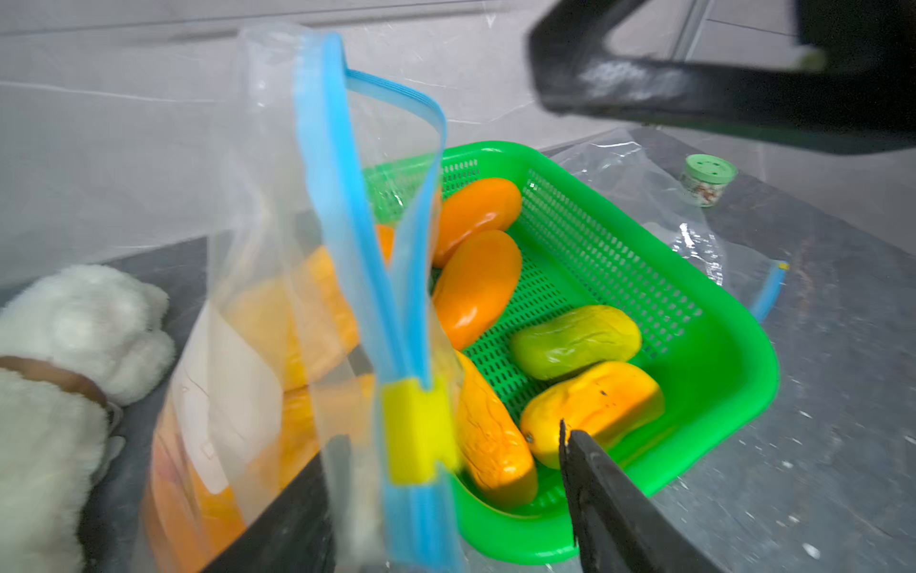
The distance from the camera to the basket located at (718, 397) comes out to 21.5 centimeters.
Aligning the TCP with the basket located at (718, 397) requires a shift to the right.
